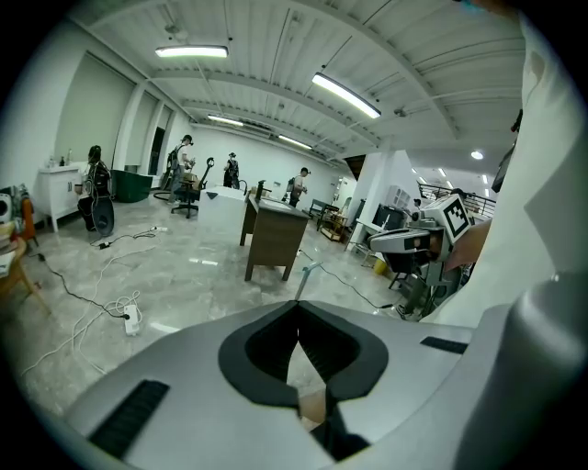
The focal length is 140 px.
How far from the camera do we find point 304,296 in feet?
4.36

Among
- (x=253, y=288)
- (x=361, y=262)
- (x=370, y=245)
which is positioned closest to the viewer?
(x=370, y=245)

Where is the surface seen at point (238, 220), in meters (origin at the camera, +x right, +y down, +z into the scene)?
(-0.946, -0.219, 2.222)

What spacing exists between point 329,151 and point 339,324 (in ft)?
18.96

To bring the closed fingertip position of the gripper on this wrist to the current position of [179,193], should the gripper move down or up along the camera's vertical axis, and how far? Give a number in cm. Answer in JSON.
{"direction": "up", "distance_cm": 77.7}

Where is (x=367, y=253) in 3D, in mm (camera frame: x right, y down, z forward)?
(1396, 384, 2477)

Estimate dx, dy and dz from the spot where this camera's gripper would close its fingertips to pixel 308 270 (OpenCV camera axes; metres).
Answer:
(0.040, 0.081, 0.390)

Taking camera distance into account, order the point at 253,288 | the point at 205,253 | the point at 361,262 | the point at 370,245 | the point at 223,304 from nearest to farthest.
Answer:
the point at 370,245
the point at 223,304
the point at 253,288
the point at 205,253
the point at 361,262

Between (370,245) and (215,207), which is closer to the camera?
(370,245)

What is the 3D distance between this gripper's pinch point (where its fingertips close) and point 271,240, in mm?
1127

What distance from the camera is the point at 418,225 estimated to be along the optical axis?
8.54 inches

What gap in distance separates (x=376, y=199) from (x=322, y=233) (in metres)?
1.70

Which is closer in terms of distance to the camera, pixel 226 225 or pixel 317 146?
pixel 226 225

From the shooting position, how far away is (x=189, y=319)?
707 mm

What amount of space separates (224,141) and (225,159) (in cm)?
66.3

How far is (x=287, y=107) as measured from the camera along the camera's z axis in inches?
107.80

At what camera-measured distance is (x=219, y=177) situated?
4591 millimetres

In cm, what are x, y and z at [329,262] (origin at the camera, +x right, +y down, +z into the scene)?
(56.9, 48.6, 224.8)

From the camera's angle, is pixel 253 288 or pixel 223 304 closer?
pixel 223 304

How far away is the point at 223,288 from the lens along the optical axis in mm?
1086

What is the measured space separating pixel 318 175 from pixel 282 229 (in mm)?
4944

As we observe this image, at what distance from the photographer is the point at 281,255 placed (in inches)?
52.06

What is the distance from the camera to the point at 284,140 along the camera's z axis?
467.3 cm

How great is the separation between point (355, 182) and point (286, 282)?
16.373 feet

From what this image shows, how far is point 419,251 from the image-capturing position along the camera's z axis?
7.58 inches

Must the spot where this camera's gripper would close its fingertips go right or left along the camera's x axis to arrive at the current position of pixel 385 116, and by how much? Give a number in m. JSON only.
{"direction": "right", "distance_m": 1.711}

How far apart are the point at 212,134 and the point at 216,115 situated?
0.96m
